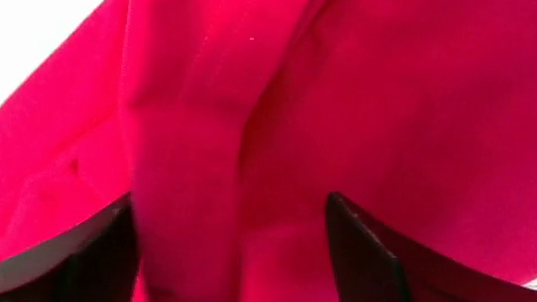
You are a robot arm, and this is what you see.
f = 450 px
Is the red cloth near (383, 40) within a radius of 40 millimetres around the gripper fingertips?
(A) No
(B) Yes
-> A
